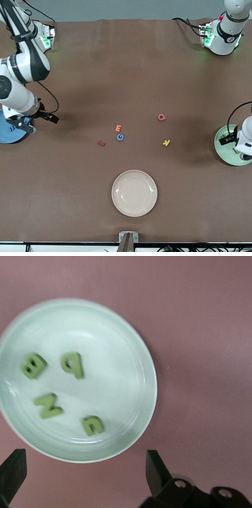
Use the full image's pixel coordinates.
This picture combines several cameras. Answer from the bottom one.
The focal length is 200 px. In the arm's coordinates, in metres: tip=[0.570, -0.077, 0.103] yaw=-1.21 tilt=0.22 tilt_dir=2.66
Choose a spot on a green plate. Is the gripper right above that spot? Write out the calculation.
Green plate: pixel (139, 350)
Going straight down, the gripper lands at: (103, 413)
Error right in the picture ≈ 0.043 m
Error up in the picture ≈ 0.082 m
Picture right, in the arm's axes = (cos(yaw), sin(yaw)) = (cos(-1.21), sin(-1.21)) = (0.353, -0.936)
Picture up, in the arm's axes = (-sin(yaw), cos(yaw)) = (0.936, 0.353)
Move = error right * picture right + error up * picture up = 0.043 * (0.353, -0.936) + 0.082 * (0.936, 0.353) = (0.092, -0.011) m
New position = tip + move = (0.570, -0.077) + (0.092, -0.011) = (0.662, -0.088) m
Length of the move = sqrt(0.092^2 + (-0.011)^2) = 0.093 m
Lined up (within 0.02 m)? 0.093 >= 0.02, so no
